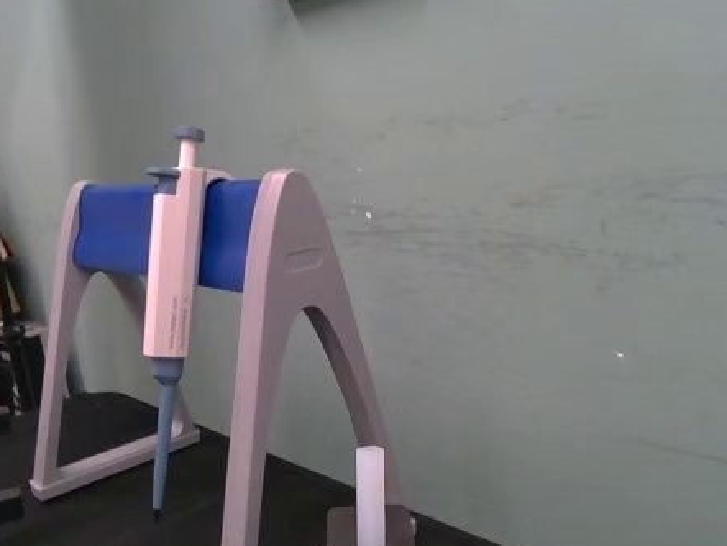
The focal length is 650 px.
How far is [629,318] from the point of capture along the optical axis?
0.626 m

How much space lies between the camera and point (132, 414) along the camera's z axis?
73.7 cm

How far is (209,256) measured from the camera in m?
0.411

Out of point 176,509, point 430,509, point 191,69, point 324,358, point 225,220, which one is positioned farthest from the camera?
point 191,69

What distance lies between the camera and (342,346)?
16.04 inches

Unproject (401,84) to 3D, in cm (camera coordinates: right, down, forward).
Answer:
(4.2, -21.6, 75.0)

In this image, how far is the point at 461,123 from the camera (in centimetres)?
70.7

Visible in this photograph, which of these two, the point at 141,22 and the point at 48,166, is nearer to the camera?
the point at 141,22

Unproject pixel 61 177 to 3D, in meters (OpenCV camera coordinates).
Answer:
(-0.675, -0.213, 1.411)

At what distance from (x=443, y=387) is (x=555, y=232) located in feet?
0.808

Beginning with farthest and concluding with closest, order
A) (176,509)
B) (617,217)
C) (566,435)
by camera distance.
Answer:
1. (566,435)
2. (617,217)
3. (176,509)

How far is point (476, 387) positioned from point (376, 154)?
0.304 m

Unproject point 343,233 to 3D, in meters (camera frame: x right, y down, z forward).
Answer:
(-0.027, -0.051, 0.858)

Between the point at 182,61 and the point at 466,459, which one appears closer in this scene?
the point at 466,459

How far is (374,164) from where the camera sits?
80.0cm

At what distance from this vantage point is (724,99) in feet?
1.772

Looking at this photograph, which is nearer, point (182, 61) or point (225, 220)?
point (225, 220)

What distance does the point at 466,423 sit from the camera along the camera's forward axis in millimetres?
784

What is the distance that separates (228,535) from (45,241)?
1.404m

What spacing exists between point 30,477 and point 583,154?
61.3 cm

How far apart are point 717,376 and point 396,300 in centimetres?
36.6

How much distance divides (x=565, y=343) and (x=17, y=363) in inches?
35.33

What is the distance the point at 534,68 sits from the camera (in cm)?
64.1
